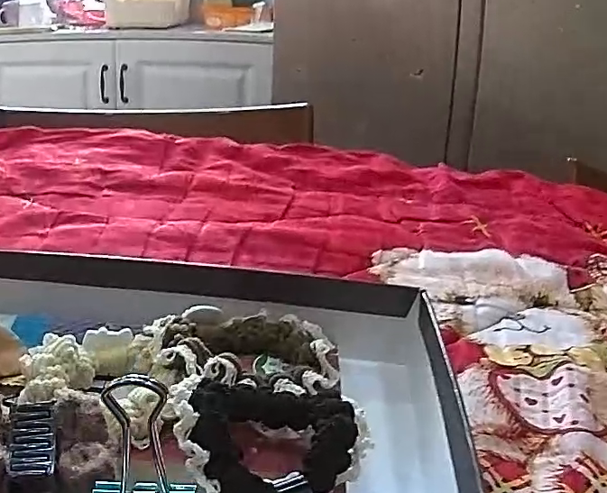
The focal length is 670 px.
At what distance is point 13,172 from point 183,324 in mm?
354

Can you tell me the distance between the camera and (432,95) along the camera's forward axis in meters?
1.427

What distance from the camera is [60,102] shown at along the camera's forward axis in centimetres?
184.7

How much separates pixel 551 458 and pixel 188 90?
1.697 m

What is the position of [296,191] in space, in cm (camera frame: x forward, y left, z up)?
(55.5, 0.5, 4.5)

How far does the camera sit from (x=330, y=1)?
1379 mm

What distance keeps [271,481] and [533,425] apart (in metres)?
0.142

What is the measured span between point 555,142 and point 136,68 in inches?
43.97

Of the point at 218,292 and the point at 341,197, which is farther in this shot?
the point at 341,197

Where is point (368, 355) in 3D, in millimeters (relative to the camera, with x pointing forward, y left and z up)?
(307, -30, -49)

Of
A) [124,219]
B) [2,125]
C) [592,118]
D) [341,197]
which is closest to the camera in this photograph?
[124,219]

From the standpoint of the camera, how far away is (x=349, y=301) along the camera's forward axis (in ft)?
1.030

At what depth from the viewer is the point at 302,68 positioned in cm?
143.4

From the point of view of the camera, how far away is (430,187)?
596mm

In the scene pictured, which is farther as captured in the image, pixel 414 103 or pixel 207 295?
pixel 414 103

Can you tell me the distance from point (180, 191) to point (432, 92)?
1022 millimetres

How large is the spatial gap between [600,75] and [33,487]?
1493 millimetres

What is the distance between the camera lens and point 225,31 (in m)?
1.798

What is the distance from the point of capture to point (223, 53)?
1788 millimetres

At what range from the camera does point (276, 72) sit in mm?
1437

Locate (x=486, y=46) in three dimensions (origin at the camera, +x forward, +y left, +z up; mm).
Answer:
(1385, -409, 437)

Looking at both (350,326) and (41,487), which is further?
(350,326)

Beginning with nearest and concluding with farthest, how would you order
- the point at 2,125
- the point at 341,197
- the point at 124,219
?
the point at 124,219 < the point at 341,197 < the point at 2,125
